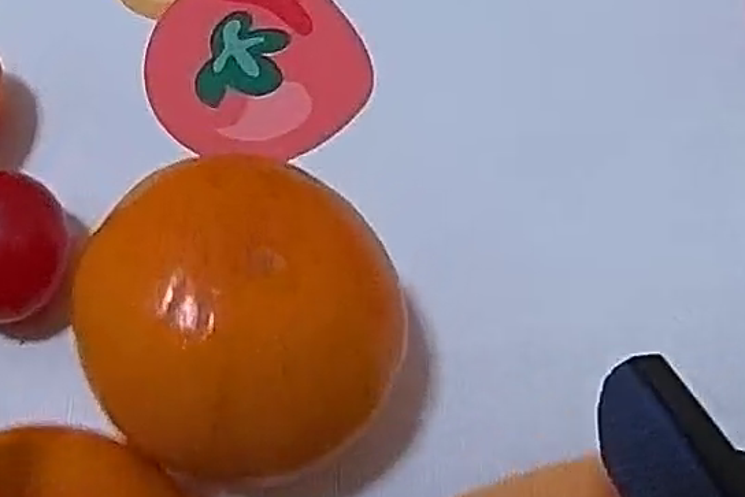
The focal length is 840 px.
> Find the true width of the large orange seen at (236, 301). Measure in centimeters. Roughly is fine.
6 cm
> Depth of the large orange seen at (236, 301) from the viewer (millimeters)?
132 mm
